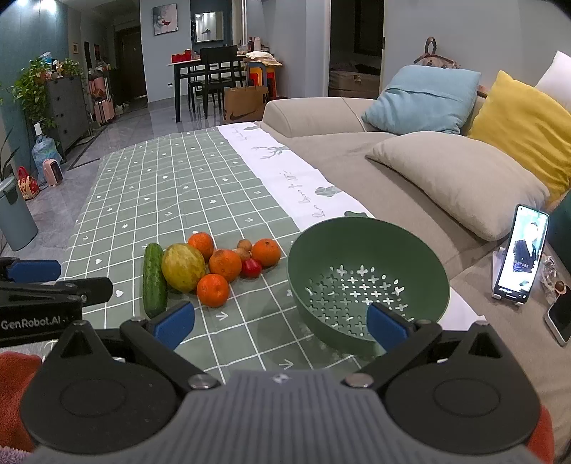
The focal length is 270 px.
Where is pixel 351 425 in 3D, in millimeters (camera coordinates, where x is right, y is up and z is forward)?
(13, -36, 42)

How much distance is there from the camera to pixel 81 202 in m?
1.383

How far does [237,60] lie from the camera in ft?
8.055

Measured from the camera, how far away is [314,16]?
69.86 inches

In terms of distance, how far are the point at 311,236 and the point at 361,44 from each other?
471.3 centimetres

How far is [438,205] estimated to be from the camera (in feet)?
1.730

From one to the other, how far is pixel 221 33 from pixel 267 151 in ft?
15.419

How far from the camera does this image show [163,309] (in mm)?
310

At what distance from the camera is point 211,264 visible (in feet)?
1.160

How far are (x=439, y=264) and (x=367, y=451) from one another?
0.310 metres

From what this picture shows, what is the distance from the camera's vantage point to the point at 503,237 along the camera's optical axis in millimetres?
400

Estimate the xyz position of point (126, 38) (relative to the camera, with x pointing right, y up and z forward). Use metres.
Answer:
(-2.997, 3.878, 3.342)

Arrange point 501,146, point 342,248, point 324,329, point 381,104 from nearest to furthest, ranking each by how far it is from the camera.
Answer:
point 324,329, point 342,248, point 501,146, point 381,104

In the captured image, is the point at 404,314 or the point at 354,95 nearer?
the point at 404,314

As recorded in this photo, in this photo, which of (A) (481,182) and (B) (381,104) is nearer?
(A) (481,182)

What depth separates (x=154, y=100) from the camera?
395.5 centimetres

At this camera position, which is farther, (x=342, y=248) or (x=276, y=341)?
(x=342, y=248)

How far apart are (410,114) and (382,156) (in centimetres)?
40.5

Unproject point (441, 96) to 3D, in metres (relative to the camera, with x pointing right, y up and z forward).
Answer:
(0.606, 0.550, 0.774)

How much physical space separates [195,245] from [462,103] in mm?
1001

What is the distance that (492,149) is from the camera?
568 millimetres

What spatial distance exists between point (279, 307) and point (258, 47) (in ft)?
11.255

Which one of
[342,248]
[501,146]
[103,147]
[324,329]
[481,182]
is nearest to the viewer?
[324,329]
